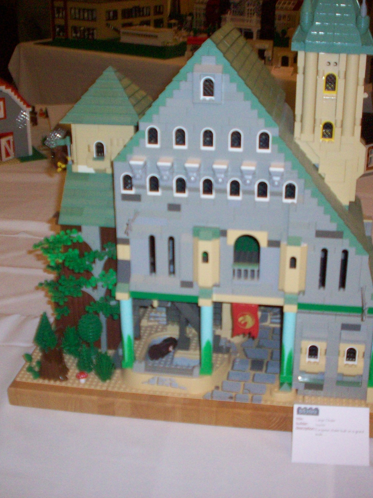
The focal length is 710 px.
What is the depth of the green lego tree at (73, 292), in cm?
95.1
